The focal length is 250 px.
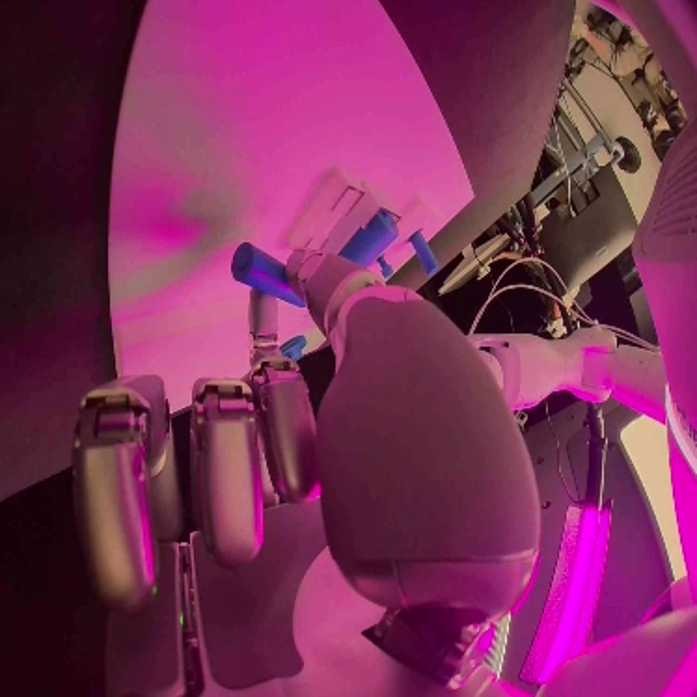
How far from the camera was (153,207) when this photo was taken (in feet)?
0.250

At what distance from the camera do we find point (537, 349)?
1.246ft

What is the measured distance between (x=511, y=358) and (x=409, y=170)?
31.9cm

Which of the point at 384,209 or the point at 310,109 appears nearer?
the point at 310,109

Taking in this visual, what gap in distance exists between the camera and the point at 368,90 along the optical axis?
0.318 ft

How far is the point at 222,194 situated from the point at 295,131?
40 millimetres

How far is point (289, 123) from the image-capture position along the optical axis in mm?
90

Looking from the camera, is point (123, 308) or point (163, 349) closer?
point (123, 308)

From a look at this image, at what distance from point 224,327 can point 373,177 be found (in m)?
0.152

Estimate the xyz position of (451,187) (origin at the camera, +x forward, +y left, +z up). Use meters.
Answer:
(0.245, -0.116, 0.141)

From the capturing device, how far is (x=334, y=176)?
13.1 cm

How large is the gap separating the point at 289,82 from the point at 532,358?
45.8cm

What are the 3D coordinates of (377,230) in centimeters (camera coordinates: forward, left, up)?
(16.4, -2.0, 6.4)

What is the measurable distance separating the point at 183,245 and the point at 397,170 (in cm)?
14.9

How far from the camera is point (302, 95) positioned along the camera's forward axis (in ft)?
0.269

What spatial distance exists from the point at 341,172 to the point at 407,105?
0.051 metres

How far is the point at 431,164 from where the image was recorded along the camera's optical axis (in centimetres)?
18.5

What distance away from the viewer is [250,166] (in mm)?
96

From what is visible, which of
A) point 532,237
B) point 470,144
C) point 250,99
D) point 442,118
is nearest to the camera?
point 250,99

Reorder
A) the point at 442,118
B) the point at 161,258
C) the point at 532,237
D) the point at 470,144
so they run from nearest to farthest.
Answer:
1. the point at 161,258
2. the point at 442,118
3. the point at 470,144
4. the point at 532,237

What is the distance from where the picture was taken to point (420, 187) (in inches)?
8.10

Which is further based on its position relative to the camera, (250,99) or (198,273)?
(198,273)

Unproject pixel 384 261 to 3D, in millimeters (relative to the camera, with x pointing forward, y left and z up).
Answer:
(269, -41, 76)
